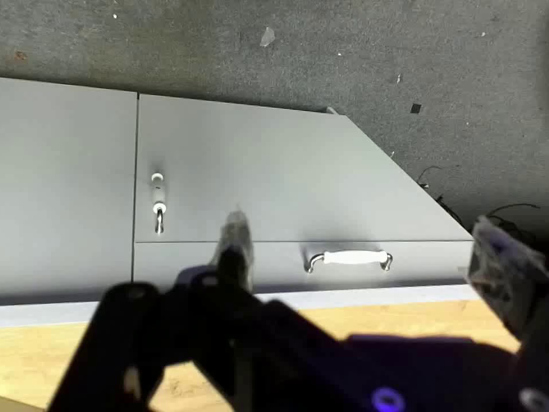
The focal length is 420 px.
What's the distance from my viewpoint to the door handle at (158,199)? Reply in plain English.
Roughly 570 mm from the viewpoint.
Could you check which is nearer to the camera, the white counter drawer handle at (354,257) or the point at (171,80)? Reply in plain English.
It's the white counter drawer handle at (354,257).
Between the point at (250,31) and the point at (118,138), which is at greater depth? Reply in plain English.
The point at (250,31) is the more distant one.
